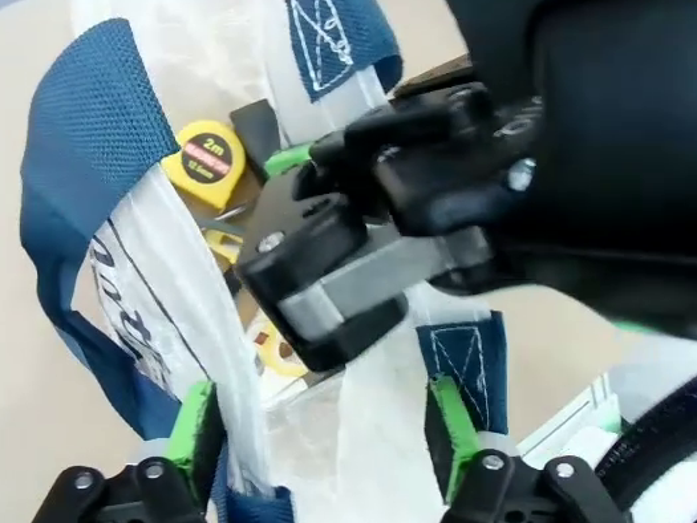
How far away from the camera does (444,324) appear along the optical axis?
0.440ft

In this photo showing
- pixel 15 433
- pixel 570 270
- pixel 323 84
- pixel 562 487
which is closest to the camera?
pixel 570 270

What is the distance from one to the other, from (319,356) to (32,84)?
0.387m

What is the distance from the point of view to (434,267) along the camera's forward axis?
0.078 metres

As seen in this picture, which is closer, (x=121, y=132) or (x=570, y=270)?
(x=570, y=270)

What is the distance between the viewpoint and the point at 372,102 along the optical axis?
116 millimetres

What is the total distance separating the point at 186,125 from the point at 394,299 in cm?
33.0

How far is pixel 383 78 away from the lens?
12.1 centimetres

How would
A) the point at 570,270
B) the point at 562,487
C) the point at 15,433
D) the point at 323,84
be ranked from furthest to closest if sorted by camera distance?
the point at 15,433 > the point at 323,84 > the point at 562,487 > the point at 570,270

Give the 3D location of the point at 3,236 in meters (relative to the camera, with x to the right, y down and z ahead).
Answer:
(-0.275, -0.023, 0.314)

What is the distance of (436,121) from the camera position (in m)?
0.084

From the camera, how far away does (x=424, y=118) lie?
86 millimetres

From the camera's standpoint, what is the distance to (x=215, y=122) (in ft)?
1.172

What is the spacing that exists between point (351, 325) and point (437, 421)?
0.057m

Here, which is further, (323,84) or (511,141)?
(323,84)

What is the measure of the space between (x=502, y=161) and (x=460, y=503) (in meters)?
0.066

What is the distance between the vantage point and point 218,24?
14.46 inches

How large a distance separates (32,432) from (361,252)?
1.241 feet

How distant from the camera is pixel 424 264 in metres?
0.079

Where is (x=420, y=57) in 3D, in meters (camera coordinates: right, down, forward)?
(0.071, -0.204, 0.448)

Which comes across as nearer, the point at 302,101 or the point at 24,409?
the point at 302,101

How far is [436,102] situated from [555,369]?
505 mm

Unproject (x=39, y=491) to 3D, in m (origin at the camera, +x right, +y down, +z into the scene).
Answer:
(-0.263, 0.192, 0.314)
